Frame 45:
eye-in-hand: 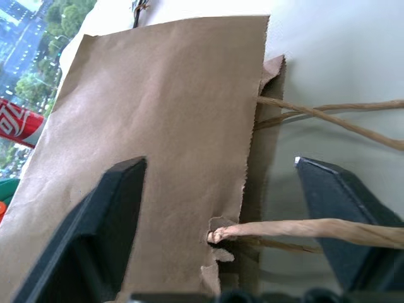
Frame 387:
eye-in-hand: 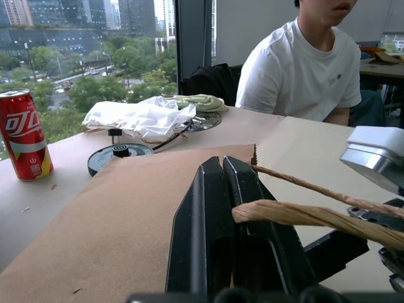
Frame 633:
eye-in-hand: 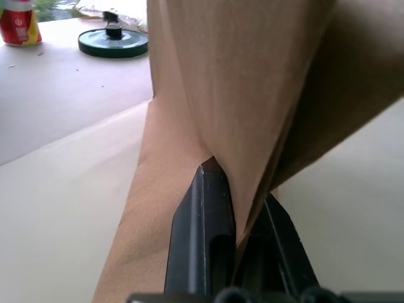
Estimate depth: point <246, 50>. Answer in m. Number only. 0.067
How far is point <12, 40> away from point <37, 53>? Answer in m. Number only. 0.051
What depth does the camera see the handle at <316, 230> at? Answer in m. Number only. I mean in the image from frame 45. 0.069
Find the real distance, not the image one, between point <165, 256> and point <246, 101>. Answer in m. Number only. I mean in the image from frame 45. 0.089
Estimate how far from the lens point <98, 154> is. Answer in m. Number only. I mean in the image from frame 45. 0.145
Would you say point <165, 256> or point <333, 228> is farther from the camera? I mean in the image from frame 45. point <165, 256>
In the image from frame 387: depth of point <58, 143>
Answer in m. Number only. 0.547
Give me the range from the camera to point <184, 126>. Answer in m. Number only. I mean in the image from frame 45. 0.131
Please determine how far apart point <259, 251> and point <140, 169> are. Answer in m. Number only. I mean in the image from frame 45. 0.072
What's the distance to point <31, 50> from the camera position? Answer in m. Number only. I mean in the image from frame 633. 0.397
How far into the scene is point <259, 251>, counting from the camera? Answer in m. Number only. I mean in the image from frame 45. 0.121
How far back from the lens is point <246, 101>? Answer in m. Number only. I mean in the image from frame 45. 0.138
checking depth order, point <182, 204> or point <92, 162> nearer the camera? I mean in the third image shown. point <182, 204>
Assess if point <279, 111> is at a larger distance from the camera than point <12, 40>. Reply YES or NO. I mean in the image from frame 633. NO
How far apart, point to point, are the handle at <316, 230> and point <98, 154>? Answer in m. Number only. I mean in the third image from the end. 0.121
